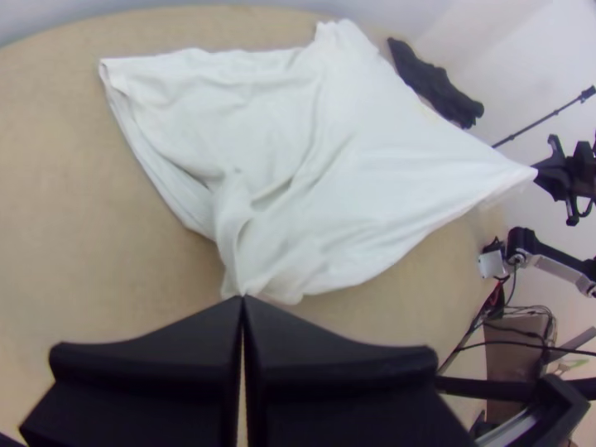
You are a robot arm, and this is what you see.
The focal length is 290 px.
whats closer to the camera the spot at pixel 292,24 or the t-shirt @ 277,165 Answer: The t-shirt @ 277,165, I think.
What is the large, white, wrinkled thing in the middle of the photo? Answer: A piece of cloth, possibly a shirt
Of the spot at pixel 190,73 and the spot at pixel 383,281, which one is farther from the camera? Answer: My answer is the spot at pixel 383,281.
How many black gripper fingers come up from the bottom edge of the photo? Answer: There are two black gripper fingers at the bottom edge.
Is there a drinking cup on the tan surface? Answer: No, there is no drinking cup on it.
